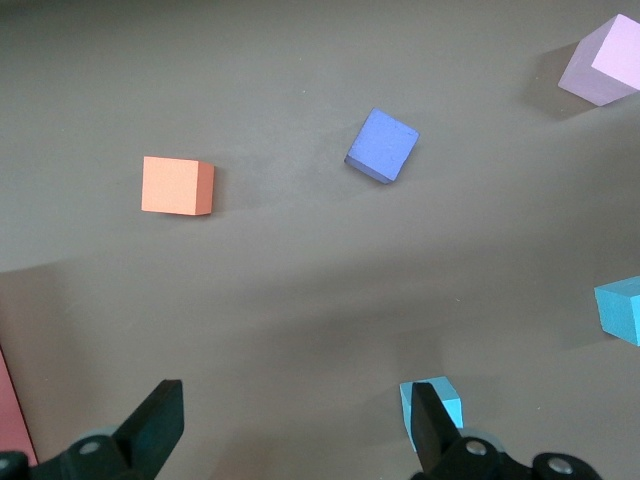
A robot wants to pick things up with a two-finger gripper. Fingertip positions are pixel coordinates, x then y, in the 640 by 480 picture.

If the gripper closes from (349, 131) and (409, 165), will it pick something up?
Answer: Yes

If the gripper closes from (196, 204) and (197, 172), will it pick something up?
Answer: No

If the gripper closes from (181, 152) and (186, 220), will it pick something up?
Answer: Yes

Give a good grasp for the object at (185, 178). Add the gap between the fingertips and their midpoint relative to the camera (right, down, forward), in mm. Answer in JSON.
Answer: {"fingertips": [[164, 150], [191, 222]], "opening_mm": 88, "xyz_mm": [-168, -67, 449]}

